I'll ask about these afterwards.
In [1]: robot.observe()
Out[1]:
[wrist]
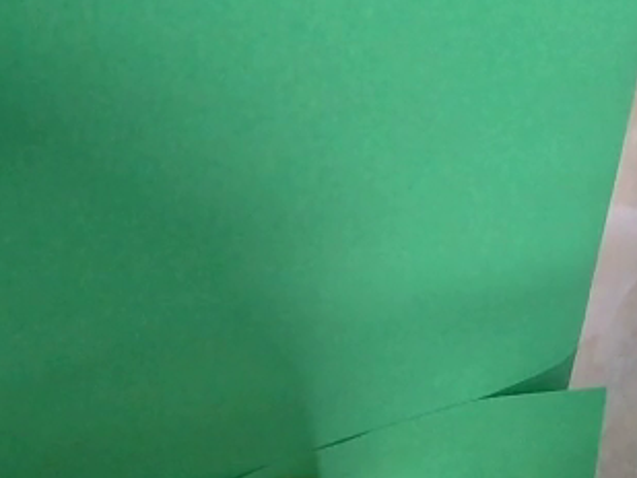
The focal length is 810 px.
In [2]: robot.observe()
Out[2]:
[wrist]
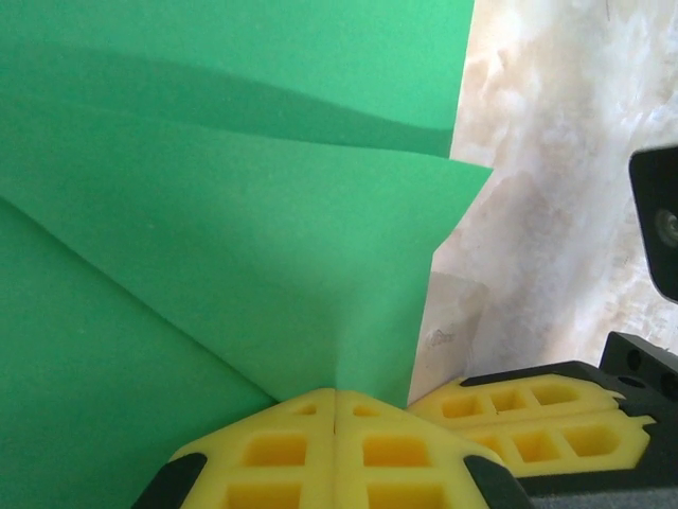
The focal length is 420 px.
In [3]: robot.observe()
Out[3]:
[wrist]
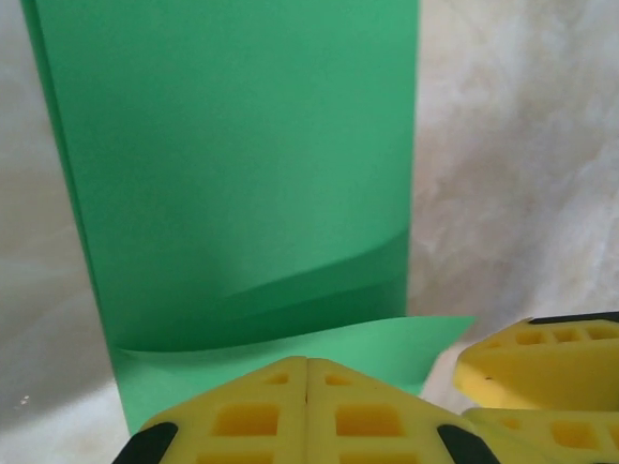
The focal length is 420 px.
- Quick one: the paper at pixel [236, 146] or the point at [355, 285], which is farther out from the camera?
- The point at [355, 285]
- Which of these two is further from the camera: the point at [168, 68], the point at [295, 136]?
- The point at [295, 136]
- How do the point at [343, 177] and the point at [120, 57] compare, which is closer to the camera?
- The point at [120, 57]
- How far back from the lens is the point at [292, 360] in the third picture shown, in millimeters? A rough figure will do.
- Roughly 89 millimeters
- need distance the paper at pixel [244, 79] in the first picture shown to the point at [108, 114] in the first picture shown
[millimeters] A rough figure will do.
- Roughly 13 millimeters
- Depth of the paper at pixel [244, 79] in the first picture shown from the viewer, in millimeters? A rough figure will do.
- Roughly 71 millimeters
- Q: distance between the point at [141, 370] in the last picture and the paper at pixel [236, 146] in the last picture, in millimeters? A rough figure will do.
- Roughly 57 millimeters
